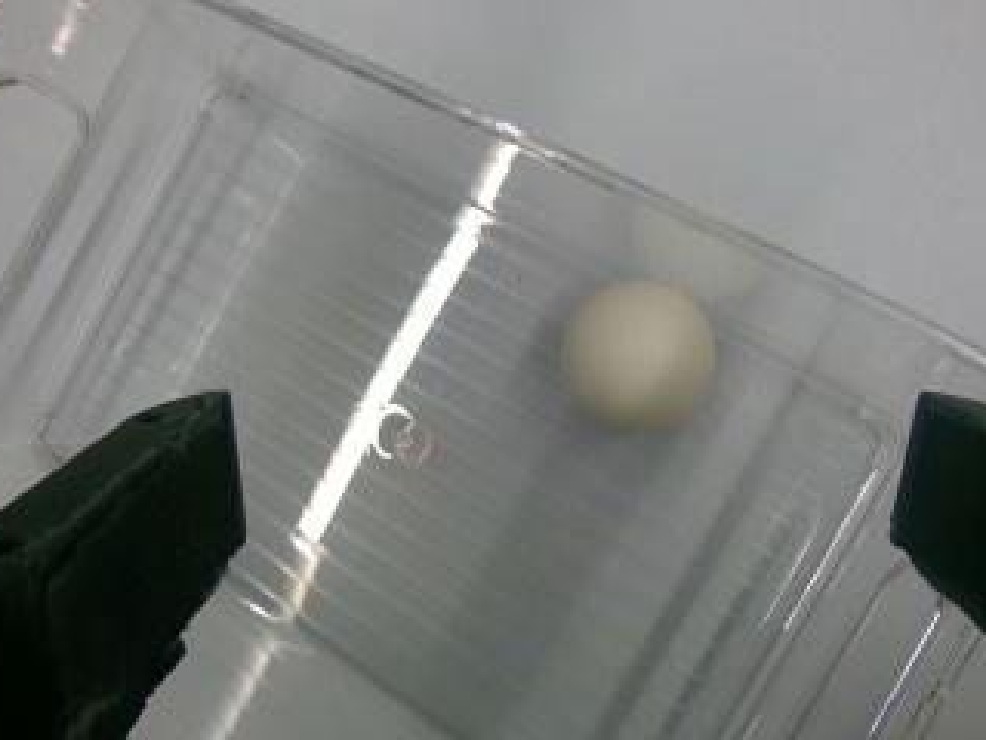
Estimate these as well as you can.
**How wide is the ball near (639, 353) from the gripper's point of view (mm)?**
40 millimetres

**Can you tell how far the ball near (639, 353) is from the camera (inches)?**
6.9 inches

